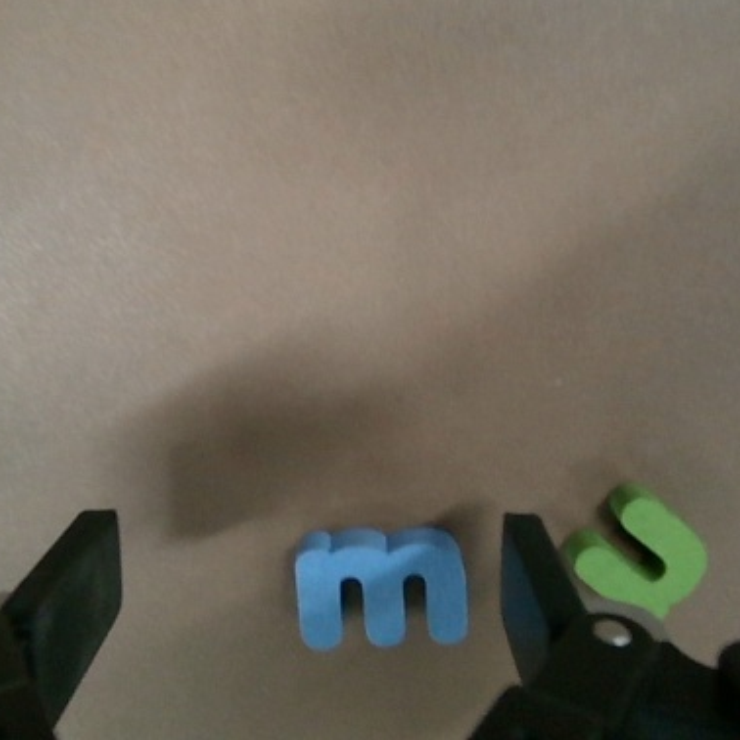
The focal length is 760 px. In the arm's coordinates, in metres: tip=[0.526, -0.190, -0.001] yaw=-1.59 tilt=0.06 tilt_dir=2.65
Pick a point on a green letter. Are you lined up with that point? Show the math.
Green letter: at (678, 556)
Spot straight below the gripper: (309, 565)
Gap right in the picture ~ 0.079 m
Gap up in the picture ~ 0.003 m
Picture right, in the arm's axes = (cos(yaw), sin(yaw)) = (cos(-1.59), sin(-1.59)) = (-0.019, -1.000)
Picture up, in the arm's axes = (-sin(yaw), cos(yaw)) = (1.000, -0.019)
Move = gap right * picture right + gap up * picture up = 0.079 * (-0.019, -1.000) + 0.003 * (1.000, -0.019) = (0.001, -0.079) m
Goal = tip + move = (0.526, -0.190) + (0.001, -0.079) = (0.527, -0.269) m
Length of the move = sqrt(0.001**2 + (-0.079)**2) = 0.079 m
Lined up (within 0.02 m)? 0.079 >= 0.02, so no
